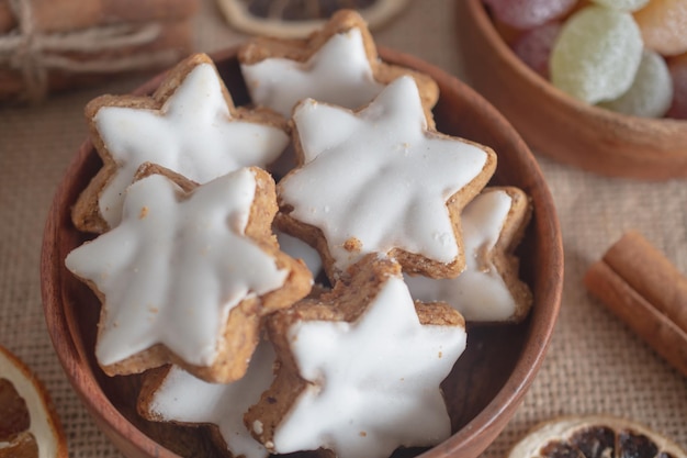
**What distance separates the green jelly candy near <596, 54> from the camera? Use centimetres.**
About 34.8 centimeters from the camera.

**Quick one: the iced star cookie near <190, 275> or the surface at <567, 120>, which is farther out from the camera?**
That would be the surface at <567, 120>.

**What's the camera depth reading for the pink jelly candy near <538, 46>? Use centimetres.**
I'd estimate 36.6 centimeters.

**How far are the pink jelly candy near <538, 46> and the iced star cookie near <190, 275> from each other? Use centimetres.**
13.5 centimeters

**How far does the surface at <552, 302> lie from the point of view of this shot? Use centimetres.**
The depth is 30.6 centimeters.

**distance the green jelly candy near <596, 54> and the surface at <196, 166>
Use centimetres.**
Close to 11.3 centimeters.

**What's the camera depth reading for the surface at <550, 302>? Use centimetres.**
30.6 centimeters from the camera.

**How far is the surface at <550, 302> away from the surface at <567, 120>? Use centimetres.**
Close to 6.9 centimeters.

